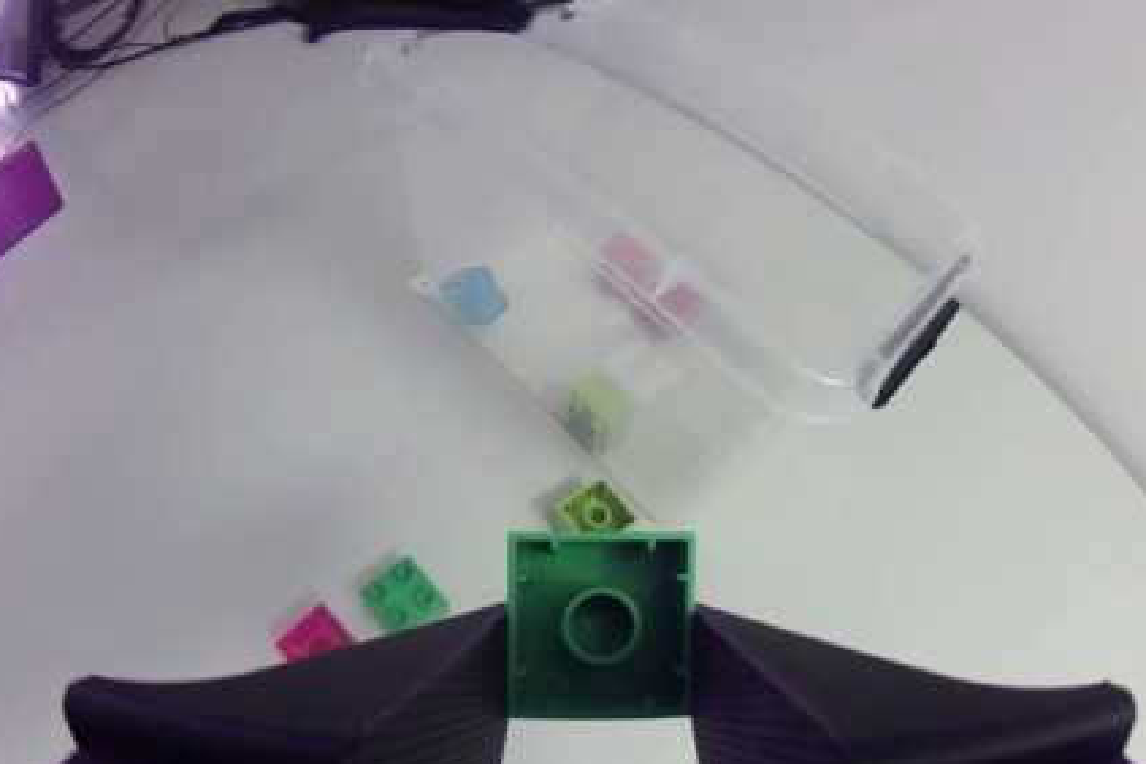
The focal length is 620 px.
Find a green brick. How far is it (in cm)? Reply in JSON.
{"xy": [600, 583], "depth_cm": 10.4}
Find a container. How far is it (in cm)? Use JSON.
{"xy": [629, 231], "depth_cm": 19.1}
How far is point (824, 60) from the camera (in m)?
0.464
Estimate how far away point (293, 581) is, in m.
0.283
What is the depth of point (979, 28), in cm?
34.6
